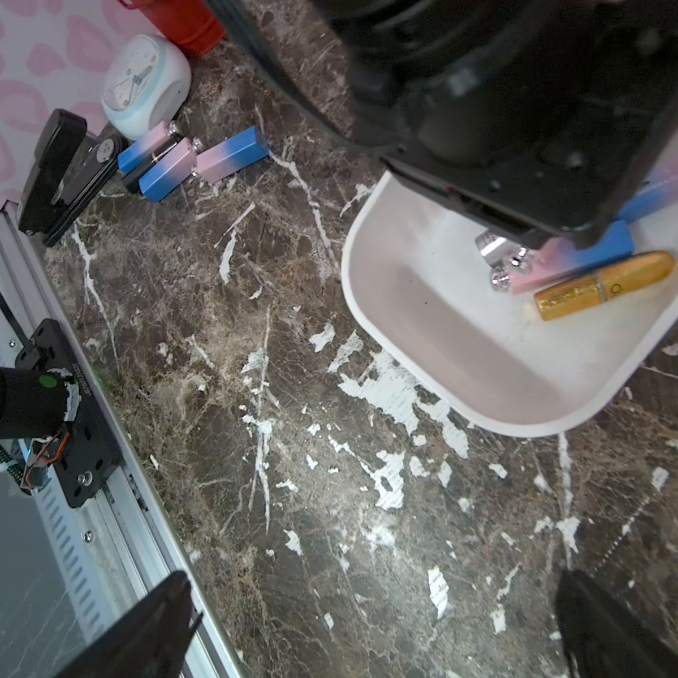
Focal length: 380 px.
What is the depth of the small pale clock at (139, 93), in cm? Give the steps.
Actual span ≈ 10.0 cm
Edges: (117, 128), (172, 44)
Apparent span = √((172 − 117)² + (128 − 44)²) = 100 px
Depth = focal length × actual span ÷ apparent span = 380 × 10.0 ÷ 100 = 38.0 cm
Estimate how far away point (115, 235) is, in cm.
42.7
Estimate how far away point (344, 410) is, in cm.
29.1
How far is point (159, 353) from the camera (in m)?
0.37
